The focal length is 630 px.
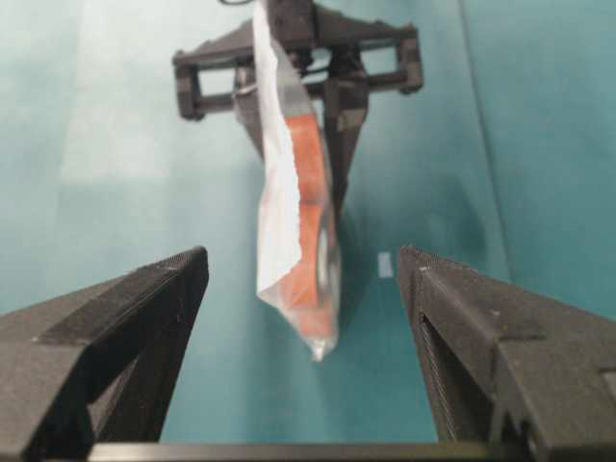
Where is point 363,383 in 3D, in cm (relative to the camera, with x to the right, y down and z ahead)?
(3.9, 9.3, 40.6)

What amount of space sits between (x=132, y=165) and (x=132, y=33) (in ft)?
0.45

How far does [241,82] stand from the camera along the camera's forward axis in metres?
0.37

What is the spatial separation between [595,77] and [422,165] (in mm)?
159

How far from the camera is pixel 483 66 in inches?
19.90

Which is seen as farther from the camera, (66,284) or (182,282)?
(66,284)

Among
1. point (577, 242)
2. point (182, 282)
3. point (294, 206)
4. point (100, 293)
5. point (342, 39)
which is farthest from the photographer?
point (577, 242)

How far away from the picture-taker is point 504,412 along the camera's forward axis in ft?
0.29

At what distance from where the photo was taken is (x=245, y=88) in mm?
366

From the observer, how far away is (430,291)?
130mm

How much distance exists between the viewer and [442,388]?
126mm

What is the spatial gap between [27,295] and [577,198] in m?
0.40

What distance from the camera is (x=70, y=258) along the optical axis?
46.1 cm

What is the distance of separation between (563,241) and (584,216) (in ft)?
0.09

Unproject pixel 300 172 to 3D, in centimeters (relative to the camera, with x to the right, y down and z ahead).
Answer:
(-0.2, -3.9, 35.8)

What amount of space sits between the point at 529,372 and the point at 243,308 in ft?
1.18

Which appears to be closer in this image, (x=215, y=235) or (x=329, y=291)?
(x=329, y=291)

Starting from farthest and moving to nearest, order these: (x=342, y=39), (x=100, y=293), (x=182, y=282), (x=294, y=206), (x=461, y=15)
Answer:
(x=461, y=15), (x=342, y=39), (x=294, y=206), (x=182, y=282), (x=100, y=293)

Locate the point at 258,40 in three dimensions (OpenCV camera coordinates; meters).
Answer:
(-0.022, -0.097, 0.306)

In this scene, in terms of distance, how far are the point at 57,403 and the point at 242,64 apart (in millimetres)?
318

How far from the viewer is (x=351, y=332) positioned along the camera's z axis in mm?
422

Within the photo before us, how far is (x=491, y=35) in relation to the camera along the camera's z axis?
0.52 m
